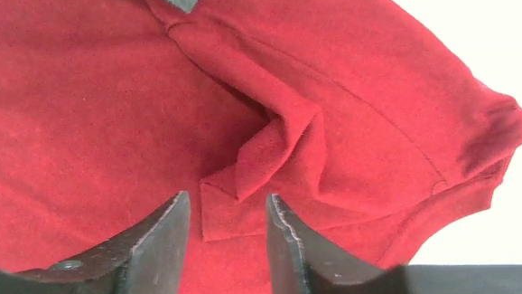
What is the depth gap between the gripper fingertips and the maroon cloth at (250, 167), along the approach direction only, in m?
0.059
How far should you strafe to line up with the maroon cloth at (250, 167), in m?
0.012 to the right
